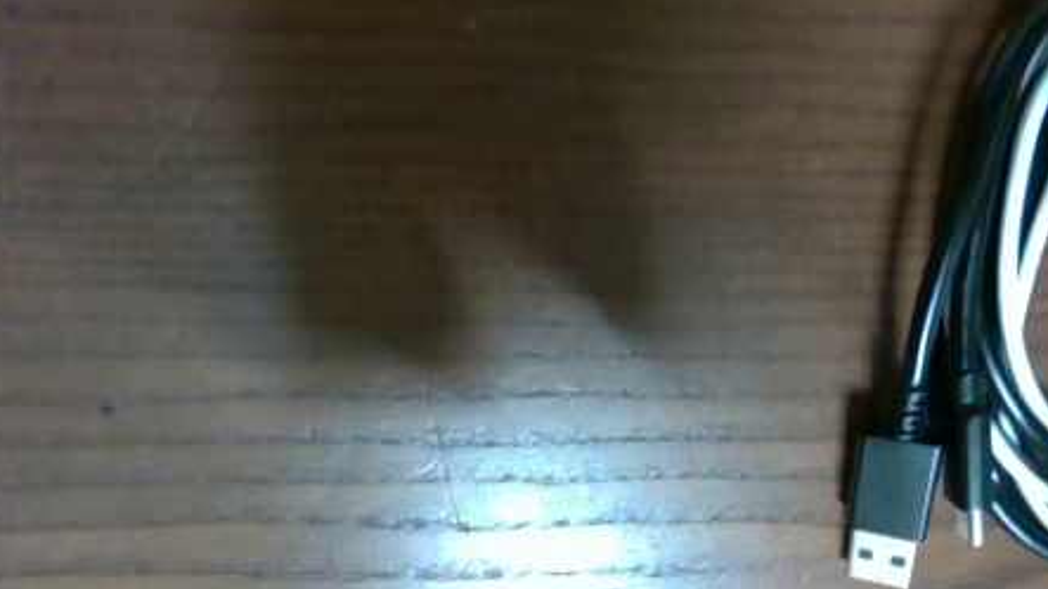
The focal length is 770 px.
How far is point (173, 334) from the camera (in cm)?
11.7
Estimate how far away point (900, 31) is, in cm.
12.5
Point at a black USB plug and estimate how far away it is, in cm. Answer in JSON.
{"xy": [897, 471], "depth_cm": 14.1}
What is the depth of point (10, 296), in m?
0.111
